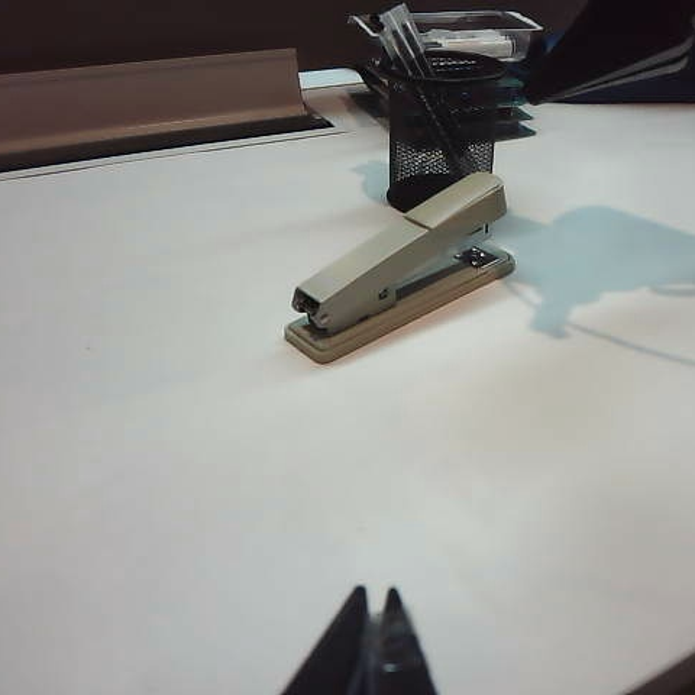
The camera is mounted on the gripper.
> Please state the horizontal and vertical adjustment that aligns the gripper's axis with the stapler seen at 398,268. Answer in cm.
Left by 1.5cm / down by 5.9cm.
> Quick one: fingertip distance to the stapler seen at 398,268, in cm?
28.4cm.
